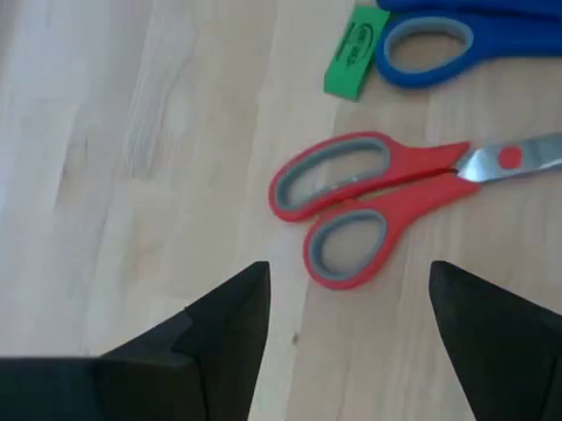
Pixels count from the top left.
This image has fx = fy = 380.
What's the distance from my viewpoint to the red scissors at pixel x=432, y=187 in cm? Digits only.
16.7
I'd like to know the distance between point x=159, y=228 and point x=43, y=96. [cm] Digits only.
14.7
Find the distance between point x=364, y=386 and the camera. [cm] Digits only.
17.7
Depth of point x=505, y=29 from the viewer in cm? Digits only.
16.6
farther from camera: point x=43, y=96 or point x=159, y=228?
point x=43, y=96
what's the real distance the red scissors at pixel x=432, y=187 to point x=251, y=284
[cm] Digits only.
11.2
Tell me the distance from the camera to point x=321, y=240. [cm] Digits only.
19.3
Which has more distance from the camera: point x=114, y=61 or point x=251, y=284?
point x=114, y=61
